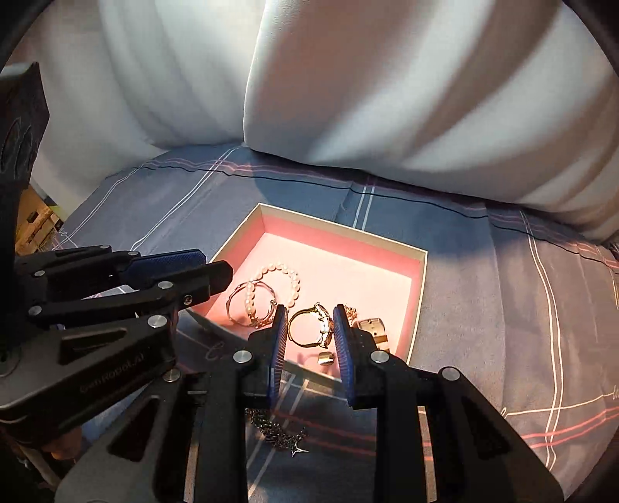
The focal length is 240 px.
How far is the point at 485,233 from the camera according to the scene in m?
0.28

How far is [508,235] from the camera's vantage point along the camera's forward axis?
0.916 feet

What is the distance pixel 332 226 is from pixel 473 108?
0.21 meters

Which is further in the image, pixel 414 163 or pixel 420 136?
pixel 414 163

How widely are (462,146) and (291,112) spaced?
0.20m

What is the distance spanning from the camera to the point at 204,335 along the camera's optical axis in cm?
21.5

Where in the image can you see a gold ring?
[308,329]

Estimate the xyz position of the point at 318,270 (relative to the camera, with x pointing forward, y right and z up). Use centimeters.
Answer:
(27.1, 1.0, -2.3)

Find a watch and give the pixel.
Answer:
(371, 329)

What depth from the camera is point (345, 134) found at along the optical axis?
0.26 metres

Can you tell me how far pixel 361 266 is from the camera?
27.2 centimetres

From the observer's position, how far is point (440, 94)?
16.5cm

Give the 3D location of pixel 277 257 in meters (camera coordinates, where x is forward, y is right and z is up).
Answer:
(0.285, -0.038, -0.009)

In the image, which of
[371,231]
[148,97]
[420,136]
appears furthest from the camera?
[148,97]

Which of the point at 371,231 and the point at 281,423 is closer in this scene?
the point at 281,423

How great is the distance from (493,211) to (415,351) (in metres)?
0.29

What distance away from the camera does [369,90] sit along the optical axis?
0.20 meters

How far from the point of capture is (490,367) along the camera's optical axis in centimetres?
16.7

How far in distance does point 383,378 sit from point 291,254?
22.7 cm
